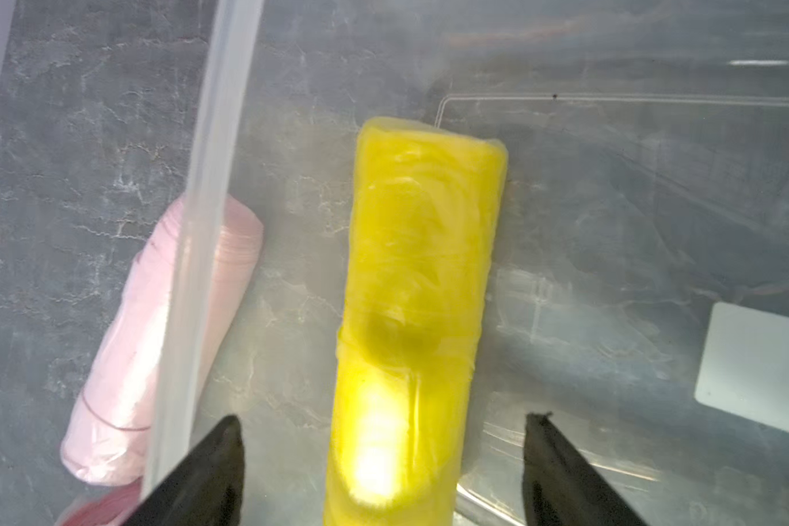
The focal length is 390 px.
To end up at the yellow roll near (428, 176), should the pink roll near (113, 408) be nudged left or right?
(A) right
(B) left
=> (A) right
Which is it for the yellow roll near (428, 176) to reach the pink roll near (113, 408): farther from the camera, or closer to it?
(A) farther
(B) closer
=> (A) farther
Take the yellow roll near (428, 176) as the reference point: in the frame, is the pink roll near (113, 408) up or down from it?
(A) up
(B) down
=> (B) down
